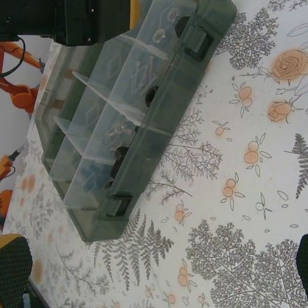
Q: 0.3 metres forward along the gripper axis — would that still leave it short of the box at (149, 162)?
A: No.
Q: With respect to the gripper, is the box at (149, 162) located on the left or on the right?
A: Left.
